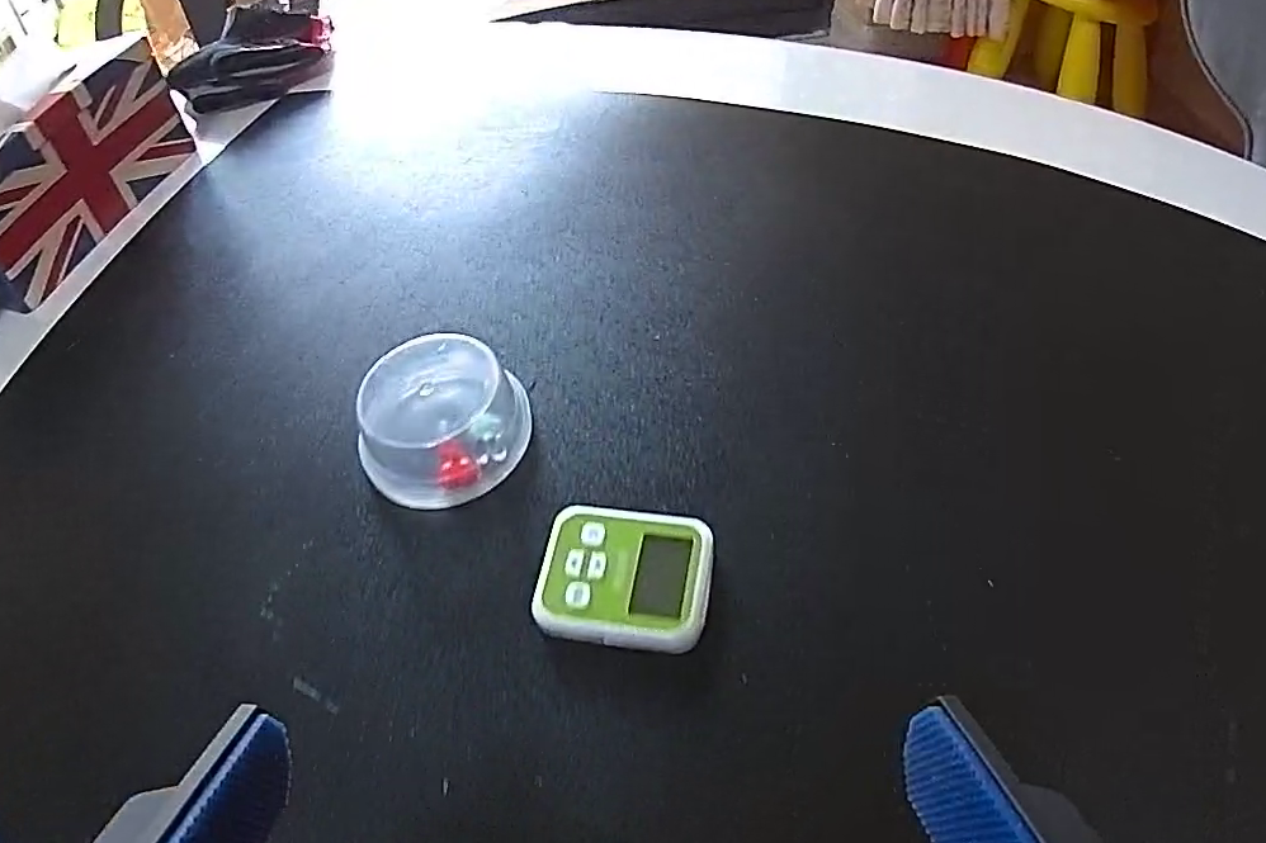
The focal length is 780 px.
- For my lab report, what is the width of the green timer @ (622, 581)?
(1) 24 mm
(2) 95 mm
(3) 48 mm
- (3) 48 mm
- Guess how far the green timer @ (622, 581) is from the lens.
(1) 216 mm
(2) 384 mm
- (1) 216 mm
